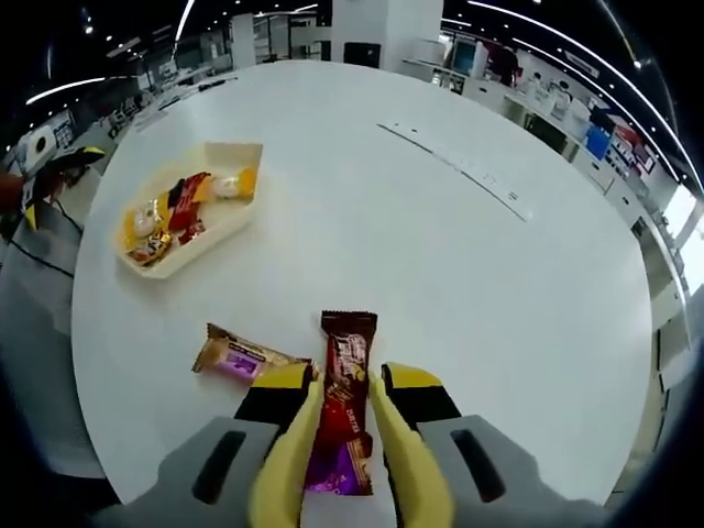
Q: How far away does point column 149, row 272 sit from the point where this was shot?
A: approximately 14.0 cm
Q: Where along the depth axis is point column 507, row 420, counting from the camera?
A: approximately 11.4 cm
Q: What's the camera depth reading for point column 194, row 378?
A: approximately 12.7 cm
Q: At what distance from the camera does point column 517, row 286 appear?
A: approximately 18.2 cm
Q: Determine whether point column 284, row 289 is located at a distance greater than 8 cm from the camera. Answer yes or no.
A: yes
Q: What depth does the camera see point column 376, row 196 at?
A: approximately 23.8 cm
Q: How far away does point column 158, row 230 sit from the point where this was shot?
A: approximately 18.7 cm
